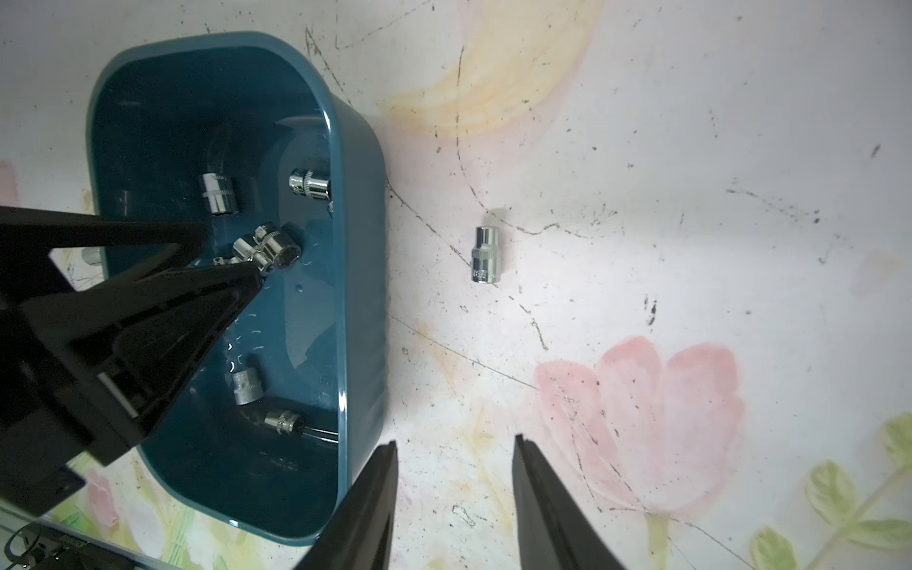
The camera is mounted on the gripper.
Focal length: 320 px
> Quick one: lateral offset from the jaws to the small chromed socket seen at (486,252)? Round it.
Right by 2 cm
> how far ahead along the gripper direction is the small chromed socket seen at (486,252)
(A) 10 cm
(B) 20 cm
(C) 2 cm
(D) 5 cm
A
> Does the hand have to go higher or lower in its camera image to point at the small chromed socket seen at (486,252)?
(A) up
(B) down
A
